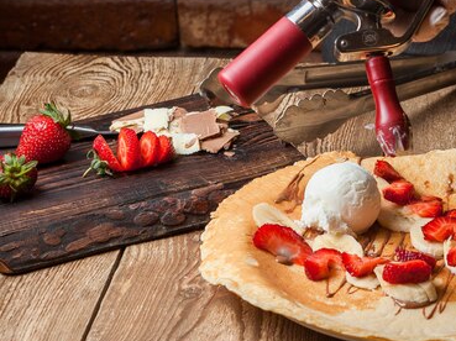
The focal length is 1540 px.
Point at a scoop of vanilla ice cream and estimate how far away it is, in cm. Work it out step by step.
Location: (341, 199)
Opposite edges: (300, 210), (378, 190)
Span in the image = √((378 - 300)² + (210 - 190)²) = 81 px
True span ≈ 5.9 cm
Distance from the camera = focal length · true span / span in the image = 1540 · 5.9 / 81 = 112.2 cm
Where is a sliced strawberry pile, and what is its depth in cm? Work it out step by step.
Location: (129, 152)
Opposite edges: (89, 159), (172, 146)
Span in the image = √((172 - 89)² + (159 - 146)²) = 84 px
True span ≈ 6.8 cm
Distance from the camera = focal length · true span / span in the image = 1540 · 6.8 / 84 = 124.7 cm
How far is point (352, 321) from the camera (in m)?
1.03
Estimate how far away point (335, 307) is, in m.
1.05
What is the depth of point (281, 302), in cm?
102.6
